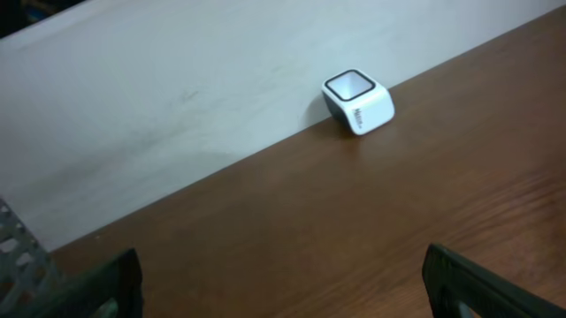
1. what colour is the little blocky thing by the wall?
white, with a dark rim on top
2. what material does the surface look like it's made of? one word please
wood
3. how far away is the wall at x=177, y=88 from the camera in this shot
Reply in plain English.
About 562 mm from the camera.
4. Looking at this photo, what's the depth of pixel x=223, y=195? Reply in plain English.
Roughly 542 mm from the viewpoint.
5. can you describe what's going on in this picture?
a small white, blocky object with a square opening on top sits on a brown wooden surface, right up against a pale wall. the dark tips of a gripper poke in at the bottom corners, and part of a grey perforated object shows at the left edge. most of the surface is empty.
